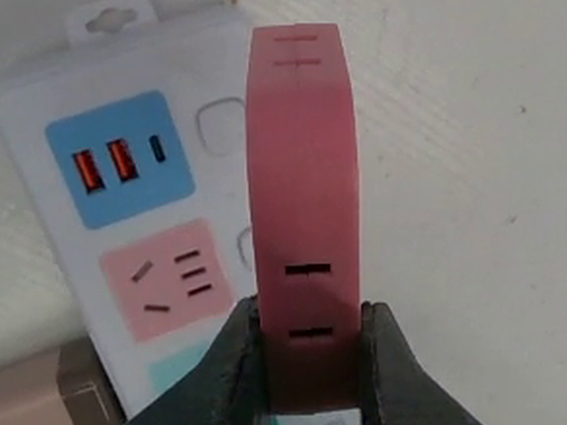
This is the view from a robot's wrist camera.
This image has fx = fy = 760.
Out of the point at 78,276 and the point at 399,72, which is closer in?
The point at 78,276.
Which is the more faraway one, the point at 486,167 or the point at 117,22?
The point at 486,167.
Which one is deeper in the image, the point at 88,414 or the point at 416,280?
The point at 416,280.
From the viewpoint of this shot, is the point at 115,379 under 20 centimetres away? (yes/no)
No.
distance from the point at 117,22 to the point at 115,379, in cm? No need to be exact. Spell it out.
Eleven centimetres.
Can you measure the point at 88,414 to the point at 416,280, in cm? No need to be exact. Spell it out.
Thirteen centimetres.
